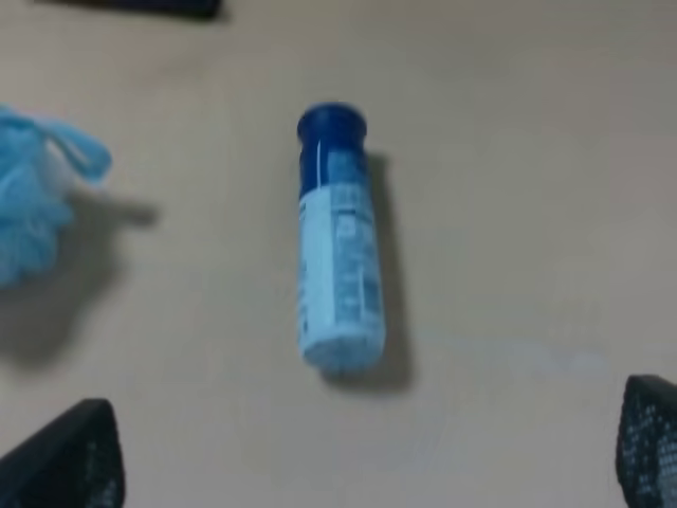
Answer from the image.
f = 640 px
Operator: is point x=33, y=310 nearer to camera compared to point x=562, y=95
Robot: yes
Operator: distance camera point x=327, y=400
Round it.
Robot: 36cm
Operator: How much distance separates the camera from point x=355, y=46? Round it.
Robot: 54cm
Operator: Which is farther away in this picture, point x=666, y=88 or point x=552, y=383?
Robot: point x=666, y=88
Operator: Depth reading at point x=488, y=345? Round it.
Robot: 38cm
